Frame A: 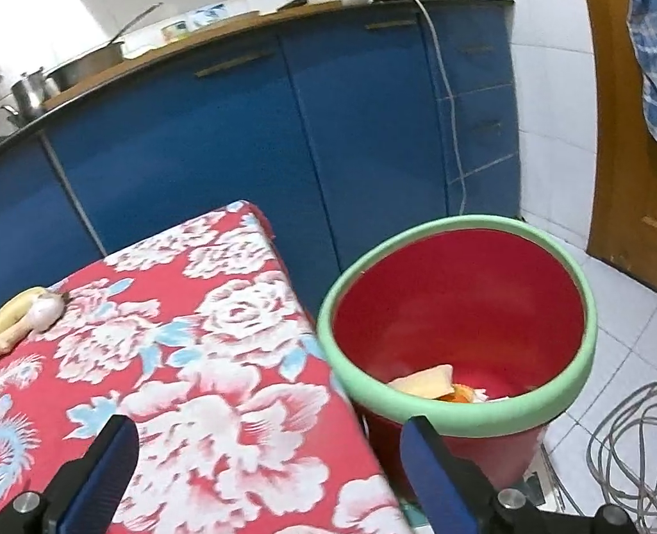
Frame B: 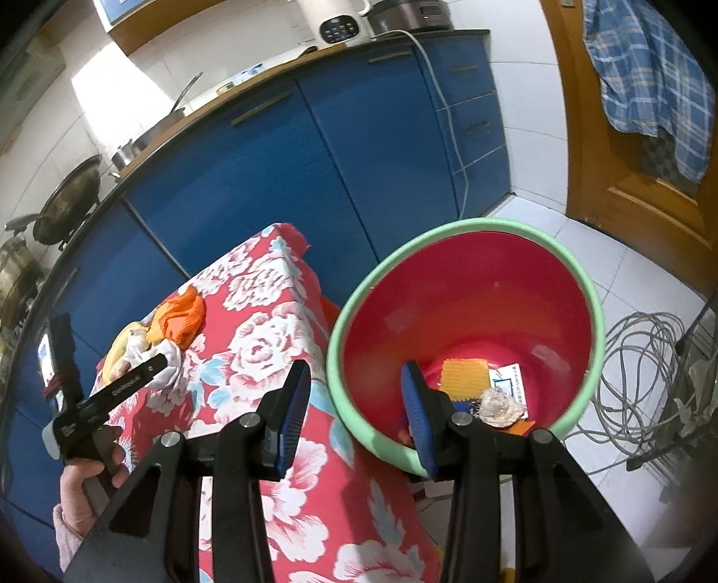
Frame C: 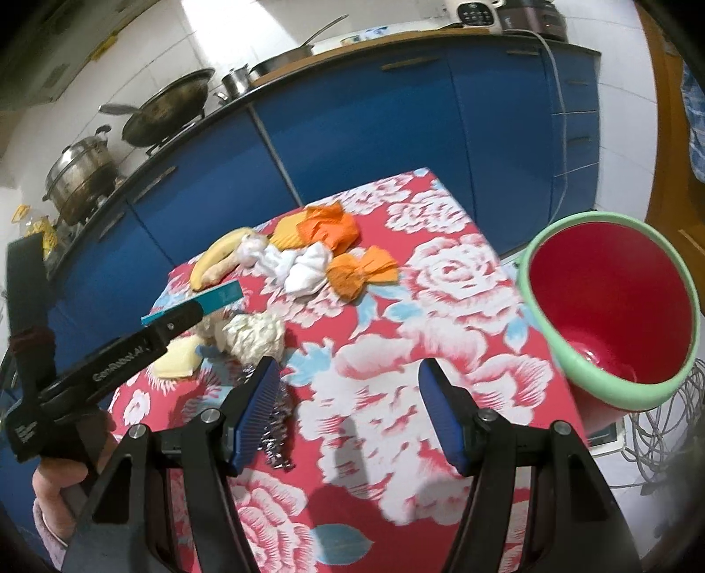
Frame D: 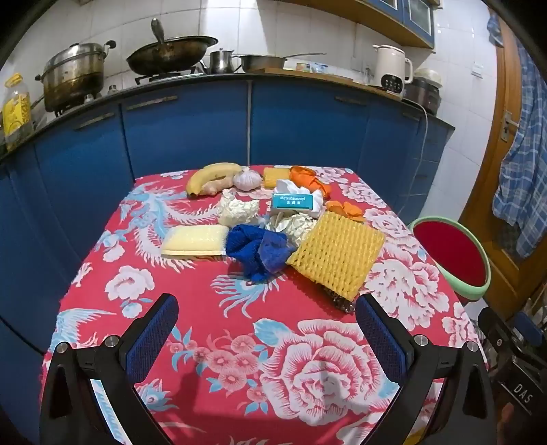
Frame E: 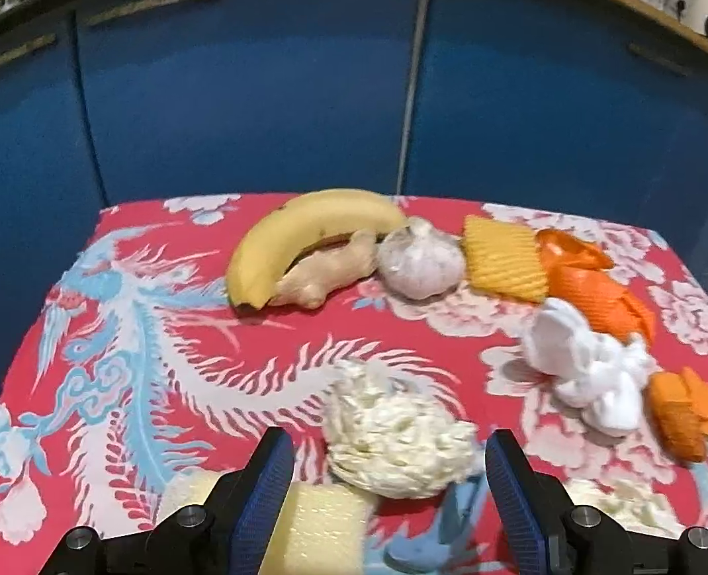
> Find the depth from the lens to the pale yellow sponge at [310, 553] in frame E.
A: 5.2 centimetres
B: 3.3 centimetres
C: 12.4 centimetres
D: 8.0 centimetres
C
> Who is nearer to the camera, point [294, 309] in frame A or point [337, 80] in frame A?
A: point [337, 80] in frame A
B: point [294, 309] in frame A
B
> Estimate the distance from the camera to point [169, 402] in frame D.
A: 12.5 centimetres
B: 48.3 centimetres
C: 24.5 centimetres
A
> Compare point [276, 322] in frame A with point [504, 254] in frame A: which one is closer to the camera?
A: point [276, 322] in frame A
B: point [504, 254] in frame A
A
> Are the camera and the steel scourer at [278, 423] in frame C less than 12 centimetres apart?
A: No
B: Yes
A
